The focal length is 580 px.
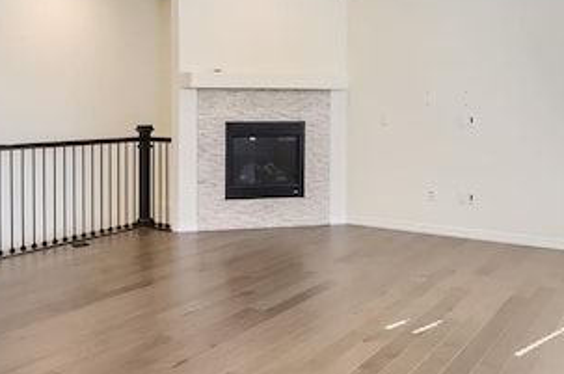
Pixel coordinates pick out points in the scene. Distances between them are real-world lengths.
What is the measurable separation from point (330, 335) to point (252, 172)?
9.95 feet

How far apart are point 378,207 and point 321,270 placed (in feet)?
5.72

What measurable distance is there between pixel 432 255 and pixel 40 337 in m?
3.03

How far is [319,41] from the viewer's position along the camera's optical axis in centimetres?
605

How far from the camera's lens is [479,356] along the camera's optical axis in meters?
3.01

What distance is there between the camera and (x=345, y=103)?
20.3 ft

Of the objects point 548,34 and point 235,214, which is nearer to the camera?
point 548,34

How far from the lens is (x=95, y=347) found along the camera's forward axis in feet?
10.8

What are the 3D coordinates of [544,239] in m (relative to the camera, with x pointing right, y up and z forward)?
(2.40, -0.47, 5.16)

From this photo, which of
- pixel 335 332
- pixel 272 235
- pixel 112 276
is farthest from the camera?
pixel 272 235

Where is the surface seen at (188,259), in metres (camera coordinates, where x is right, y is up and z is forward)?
(-0.75, -0.58, 5.01)

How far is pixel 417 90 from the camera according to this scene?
570cm

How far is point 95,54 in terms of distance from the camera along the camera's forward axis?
6.91m

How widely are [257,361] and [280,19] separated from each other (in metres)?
3.93

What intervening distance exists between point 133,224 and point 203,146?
4.05 feet

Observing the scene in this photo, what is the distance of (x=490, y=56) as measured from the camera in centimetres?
523

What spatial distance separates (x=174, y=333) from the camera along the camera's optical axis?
11.3ft

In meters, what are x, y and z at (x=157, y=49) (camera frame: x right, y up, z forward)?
(-1.61, 1.82, 7.53)

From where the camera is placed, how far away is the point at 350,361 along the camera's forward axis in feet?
9.83

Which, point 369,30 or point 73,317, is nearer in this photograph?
point 73,317

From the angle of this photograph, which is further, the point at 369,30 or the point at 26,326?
the point at 369,30

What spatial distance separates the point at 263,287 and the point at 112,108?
3.91m

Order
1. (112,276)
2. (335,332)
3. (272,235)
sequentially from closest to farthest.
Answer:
1. (335,332)
2. (112,276)
3. (272,235)
